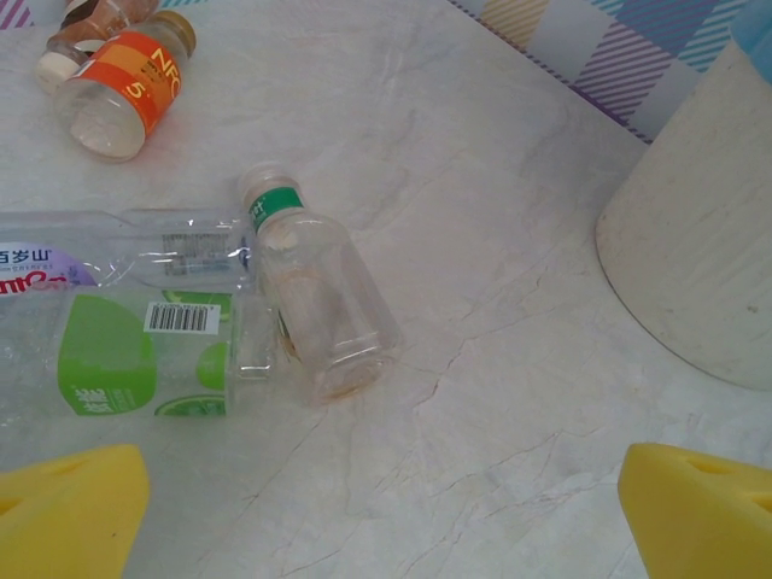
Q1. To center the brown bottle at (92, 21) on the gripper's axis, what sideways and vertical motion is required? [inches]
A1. Left by 8.9 in, then up by 4.0 in.

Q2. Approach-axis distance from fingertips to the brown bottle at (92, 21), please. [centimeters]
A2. Approx. 36.0 cm.

